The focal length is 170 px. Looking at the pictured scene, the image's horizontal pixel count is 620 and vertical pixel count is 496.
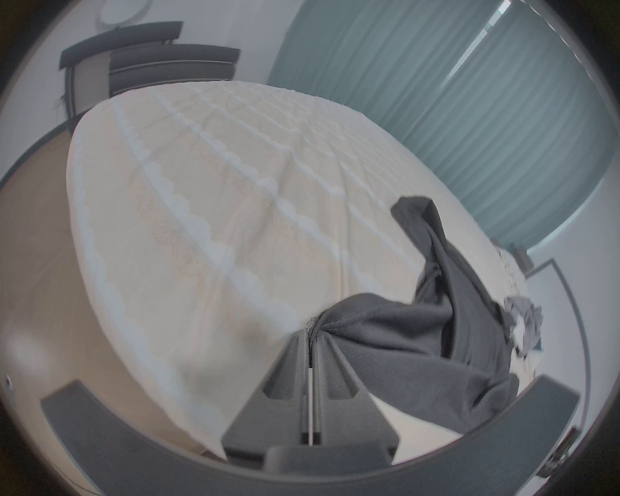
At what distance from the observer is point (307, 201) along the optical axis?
0.554ft

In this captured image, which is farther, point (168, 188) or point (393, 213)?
point (393, 213)

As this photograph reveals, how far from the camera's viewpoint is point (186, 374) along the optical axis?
0.210 ft

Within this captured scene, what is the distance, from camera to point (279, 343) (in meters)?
0.09

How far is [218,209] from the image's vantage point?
0.396 ft

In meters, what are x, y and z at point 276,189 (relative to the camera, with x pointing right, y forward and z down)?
(-0.032, 0.157, -0.056)

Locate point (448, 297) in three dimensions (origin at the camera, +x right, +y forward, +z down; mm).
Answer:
(164, 157, 59)

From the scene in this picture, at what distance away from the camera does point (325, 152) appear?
0.25m

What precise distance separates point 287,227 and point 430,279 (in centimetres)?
17.7

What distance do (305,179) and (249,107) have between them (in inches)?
8.64

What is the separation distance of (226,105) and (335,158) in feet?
0.72

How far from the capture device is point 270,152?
18.9cm

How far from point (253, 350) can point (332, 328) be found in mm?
51

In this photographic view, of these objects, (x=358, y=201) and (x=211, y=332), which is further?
(x=358, y=201)

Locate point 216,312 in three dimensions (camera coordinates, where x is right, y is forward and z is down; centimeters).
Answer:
(-5.5, 8.7, 3.8)

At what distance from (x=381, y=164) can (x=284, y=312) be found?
1.316 ft

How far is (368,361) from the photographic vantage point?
0.10 metres

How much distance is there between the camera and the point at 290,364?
61mm

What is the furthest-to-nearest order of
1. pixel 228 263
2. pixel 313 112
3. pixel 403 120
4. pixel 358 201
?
pixel 403 120 > pixel 313 112 > pixel 358 201 > pixel 228 263

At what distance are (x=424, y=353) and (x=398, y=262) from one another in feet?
0.33

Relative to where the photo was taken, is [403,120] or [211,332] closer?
[211,332]

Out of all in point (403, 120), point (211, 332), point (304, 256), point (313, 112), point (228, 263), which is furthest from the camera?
point (403, 120)

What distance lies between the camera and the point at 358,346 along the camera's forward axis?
0.10 meters
